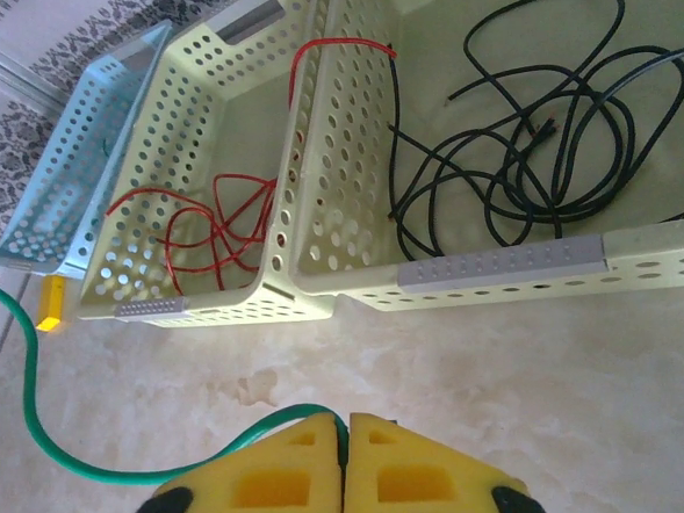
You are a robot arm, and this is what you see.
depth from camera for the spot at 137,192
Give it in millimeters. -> 411 millimeters.
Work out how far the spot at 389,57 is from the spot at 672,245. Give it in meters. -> 0.273 meters.
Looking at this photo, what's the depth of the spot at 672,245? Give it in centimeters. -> 14.5 centimeters.
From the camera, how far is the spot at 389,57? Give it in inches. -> 14.2 inches.
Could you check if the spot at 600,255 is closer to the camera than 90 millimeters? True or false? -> False.
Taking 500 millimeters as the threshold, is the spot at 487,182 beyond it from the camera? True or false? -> False.
